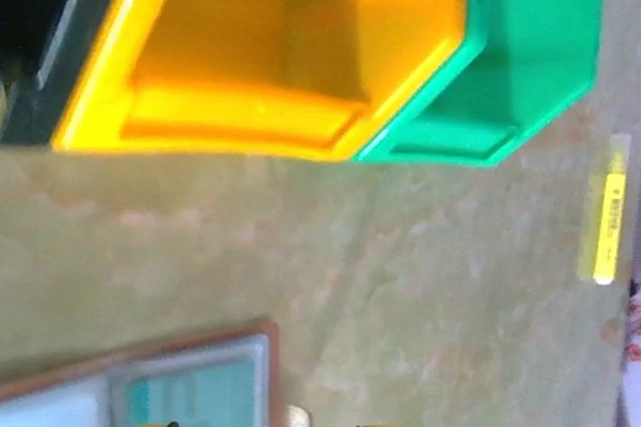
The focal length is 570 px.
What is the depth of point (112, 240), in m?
0.20
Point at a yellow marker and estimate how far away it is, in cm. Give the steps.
Position in the image: (614, 188)
Opposite edges: (603, 284), (620, 135)
Span in the image = √((620 - 603)² + (284 - 135)²) = 150 px
Physical span ≈ 13.3 cm
Distance = focal length · physical span / span in the image = 570 · 13.3 / 150 = 50.5 cm
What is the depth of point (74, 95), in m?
0.14
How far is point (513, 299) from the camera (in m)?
0.41
